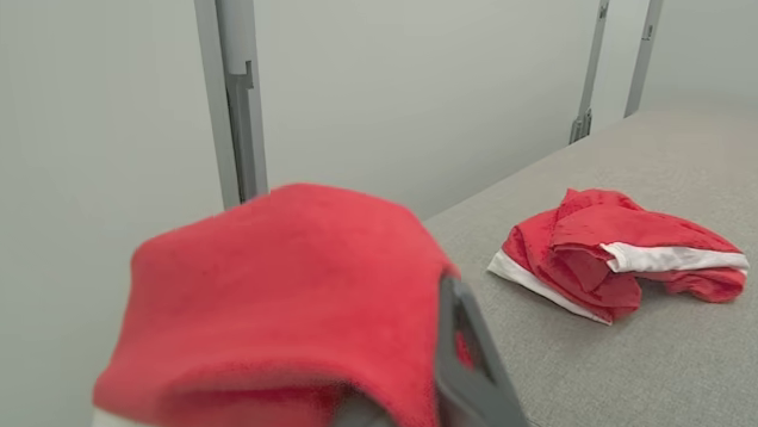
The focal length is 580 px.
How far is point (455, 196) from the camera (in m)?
1.236
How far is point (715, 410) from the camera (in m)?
0.435
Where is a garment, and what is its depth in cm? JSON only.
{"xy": [598, 245], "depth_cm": 45.1}
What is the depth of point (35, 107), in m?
0.541
